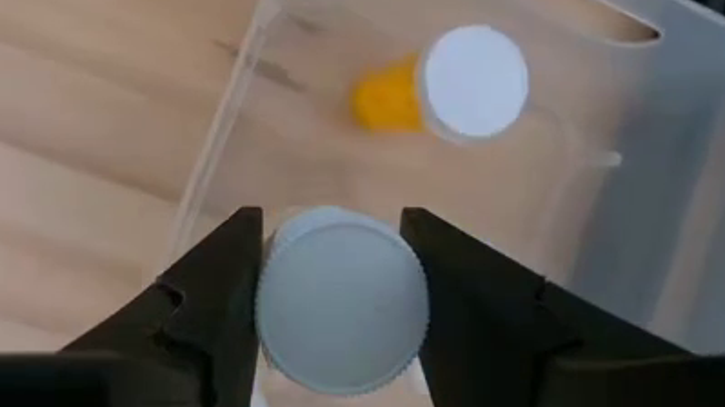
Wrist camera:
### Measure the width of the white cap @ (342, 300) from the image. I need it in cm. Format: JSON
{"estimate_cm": 2.6}

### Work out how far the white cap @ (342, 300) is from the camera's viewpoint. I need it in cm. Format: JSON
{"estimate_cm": 8.5}

